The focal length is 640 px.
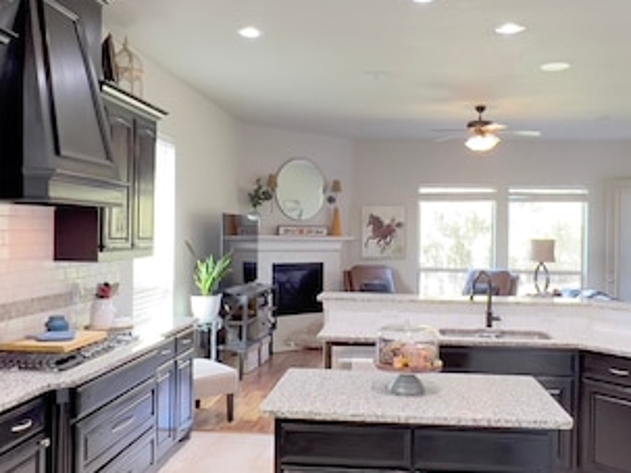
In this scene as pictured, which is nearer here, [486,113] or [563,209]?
[486,113]

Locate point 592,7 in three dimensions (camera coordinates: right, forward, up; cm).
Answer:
(161, 360, 133)

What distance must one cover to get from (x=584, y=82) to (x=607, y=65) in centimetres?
57

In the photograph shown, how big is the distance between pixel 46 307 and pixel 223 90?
3.11m

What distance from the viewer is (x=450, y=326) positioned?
4.52 meters

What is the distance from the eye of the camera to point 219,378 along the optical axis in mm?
5052

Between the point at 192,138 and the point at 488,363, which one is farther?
the point at 192,138

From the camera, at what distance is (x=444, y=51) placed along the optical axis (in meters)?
4.57

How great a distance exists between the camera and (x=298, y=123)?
26.2 feet

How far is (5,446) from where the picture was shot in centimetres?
252

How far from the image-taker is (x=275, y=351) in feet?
26.6

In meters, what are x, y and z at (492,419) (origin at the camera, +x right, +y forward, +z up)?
(0.64, 2.27, -0.66)

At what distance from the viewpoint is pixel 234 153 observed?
7757 millimetres

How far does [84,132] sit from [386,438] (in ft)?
6.76

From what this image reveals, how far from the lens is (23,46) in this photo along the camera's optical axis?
9.27ft

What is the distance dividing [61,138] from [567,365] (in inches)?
123

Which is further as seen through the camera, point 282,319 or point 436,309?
point 282,319

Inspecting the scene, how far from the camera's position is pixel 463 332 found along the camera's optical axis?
4335 millimetres

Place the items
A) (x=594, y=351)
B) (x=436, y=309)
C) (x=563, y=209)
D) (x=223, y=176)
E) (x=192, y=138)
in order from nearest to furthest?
(x=594, y=351) → (x=436, y=309) → (x=192, y=138) → (x=223, y=176) → (x=563, y=209)

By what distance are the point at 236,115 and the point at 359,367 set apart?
14.2 feet

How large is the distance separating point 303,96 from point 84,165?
3.49m

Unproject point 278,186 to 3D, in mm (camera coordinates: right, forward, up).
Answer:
(-473, 8350, 658)

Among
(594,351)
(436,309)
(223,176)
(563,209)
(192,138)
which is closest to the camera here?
(594,351)
